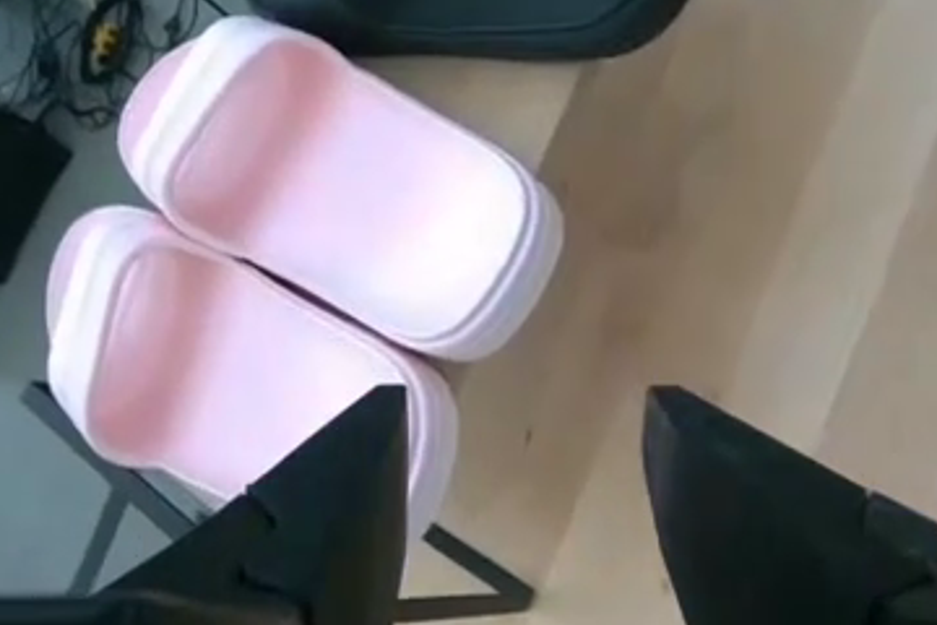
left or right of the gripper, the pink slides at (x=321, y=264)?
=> To reach the pink slides at (x=321, y=264), the hand has to go left.
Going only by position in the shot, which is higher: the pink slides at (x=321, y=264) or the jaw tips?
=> The pink slides at (x=321, y=264) is higher in the shot.
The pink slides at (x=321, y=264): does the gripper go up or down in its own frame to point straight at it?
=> In the gripper's frame, pointing straight at the pink slides at (x=321, y=264) requires the gripper to move down.
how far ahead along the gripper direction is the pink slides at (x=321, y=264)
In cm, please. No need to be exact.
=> Along where the gripper points, the separation between its tips and the pink slides at (x=321, y=264) is 21 centimeters.
